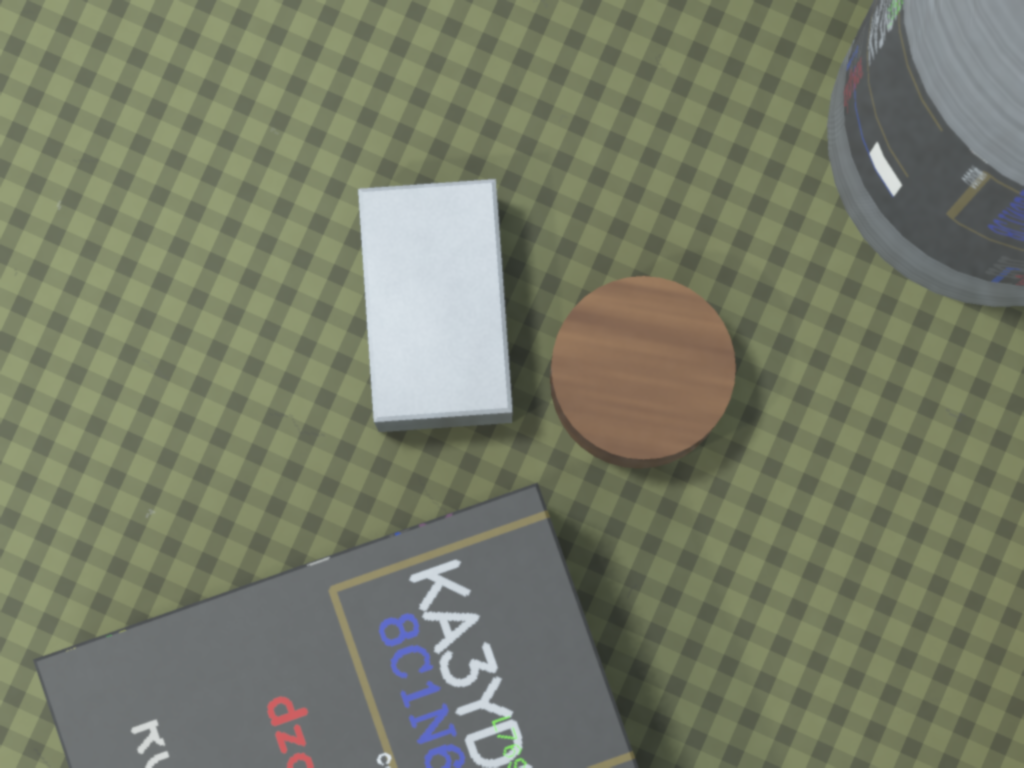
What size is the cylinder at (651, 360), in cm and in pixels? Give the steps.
True span ≈ 4.6 cm
Edges: (573, 439), (708, 304)
Span in the image = √((708 − 573)² + (439 − 304)²) = 191 px
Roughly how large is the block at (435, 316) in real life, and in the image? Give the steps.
True span ≈ 6.0 cm
Edges: (426, 184), (443, 427)
Span in the image = √((443 − 426)² + (427 − 184)²) = 244 px
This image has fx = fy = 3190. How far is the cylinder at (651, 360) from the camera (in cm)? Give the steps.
Distance from the camera = focal length × true span ÷ span in the image = 3190 × 4.6 ÷ 191 = 76.8 cm
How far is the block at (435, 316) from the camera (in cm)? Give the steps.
Distance from the camera = focal length × true span ÷ span in the image = 3190 × 6.0 ÷ 244 = 78.4 cm
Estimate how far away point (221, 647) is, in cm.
73.0
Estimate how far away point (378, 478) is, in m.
0.80
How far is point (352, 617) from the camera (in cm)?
73.0
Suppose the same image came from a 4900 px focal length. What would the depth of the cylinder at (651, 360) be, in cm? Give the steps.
Distance from the camera = focal length × true span ÷ span in the image = 4900 × 4.6 ÷ 191 = 118.0 cm
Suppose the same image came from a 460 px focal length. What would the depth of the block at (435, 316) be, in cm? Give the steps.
Distance from the camera = focal length × true span ÷ span in the image = 460 × 6.0 ÷ 244 = 11.3 cm
